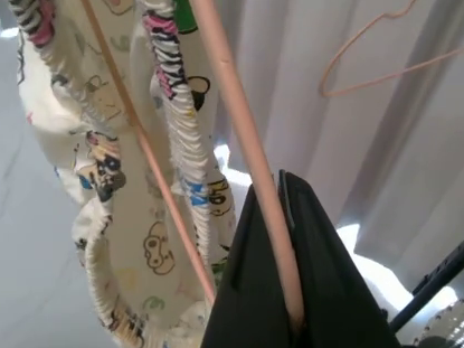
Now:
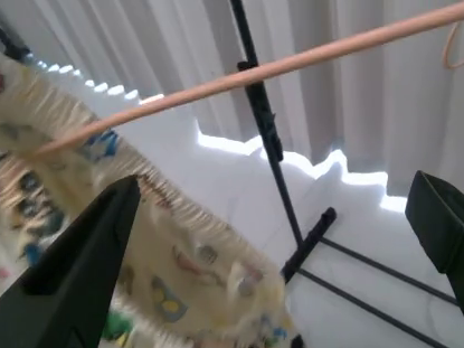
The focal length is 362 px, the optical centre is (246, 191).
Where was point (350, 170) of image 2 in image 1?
[230, 173]
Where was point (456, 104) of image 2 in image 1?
[328, 133]
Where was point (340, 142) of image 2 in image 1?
[226, 144]
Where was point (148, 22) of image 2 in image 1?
out of view
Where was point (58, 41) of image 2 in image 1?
out of view
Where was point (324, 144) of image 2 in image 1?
[211, 143]
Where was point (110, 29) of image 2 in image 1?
out of view
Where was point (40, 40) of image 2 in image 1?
out of view
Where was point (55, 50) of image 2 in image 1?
out of view
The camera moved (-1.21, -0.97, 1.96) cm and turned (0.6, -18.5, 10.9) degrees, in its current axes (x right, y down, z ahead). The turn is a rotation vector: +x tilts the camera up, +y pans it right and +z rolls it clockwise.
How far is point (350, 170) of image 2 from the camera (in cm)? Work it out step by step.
In image 1: (230, 173)
Lens distortion: small
Corrected for the turn = (230, 173) rotated by (-0.6, 18.5, -10.9) degrees = (346, 168)
Disparity in x = 346 - 350 = -4 px, too small to triangulate
Depth by eye ~ 137.3 cm
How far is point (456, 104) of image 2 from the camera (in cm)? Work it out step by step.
In image 1: (328, 133)
Lens distortion: small
Corrected for the turn = (328, 133) rotated by (-0.6, 18.5, -10.9) degrees = (450, 101)
Disparity in x = 450 - 456 = -6 px, too small to triangulate
Depth by eye ~ 93.9 cm
